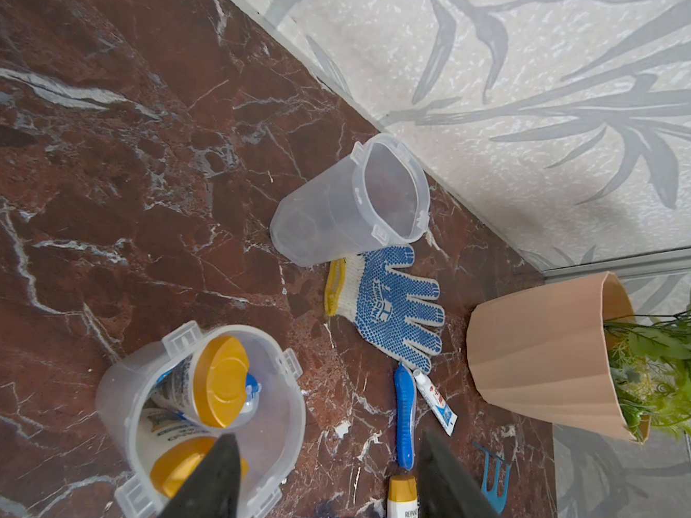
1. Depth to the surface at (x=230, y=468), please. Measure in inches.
roughly 3.4 inches
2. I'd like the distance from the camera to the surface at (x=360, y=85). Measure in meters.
roughly 0.488 meters
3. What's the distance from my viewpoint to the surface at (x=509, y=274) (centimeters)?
roughly 71.4 centimeters
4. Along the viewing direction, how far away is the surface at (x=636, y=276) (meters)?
roughly 0.769 meters
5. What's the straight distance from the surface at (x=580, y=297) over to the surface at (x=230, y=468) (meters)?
roughly 0.486 meters
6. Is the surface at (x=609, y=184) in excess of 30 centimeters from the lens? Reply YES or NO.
YES
